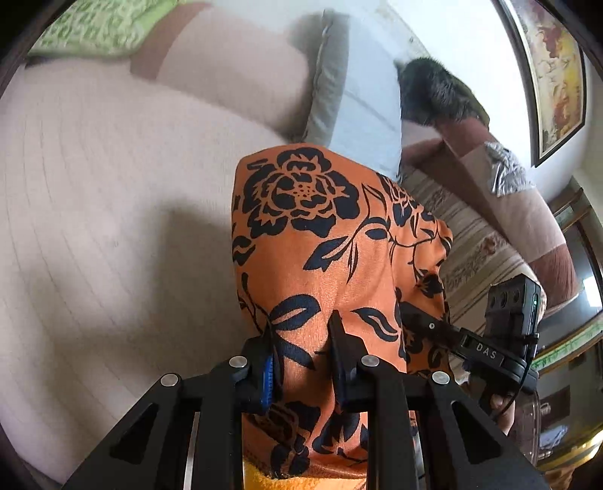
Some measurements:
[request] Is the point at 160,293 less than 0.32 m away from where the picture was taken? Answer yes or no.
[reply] Yes.
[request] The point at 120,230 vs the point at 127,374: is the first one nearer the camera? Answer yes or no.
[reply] No.
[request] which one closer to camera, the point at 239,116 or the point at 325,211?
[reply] point at 325,211
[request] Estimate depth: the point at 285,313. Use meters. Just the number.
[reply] 0.090
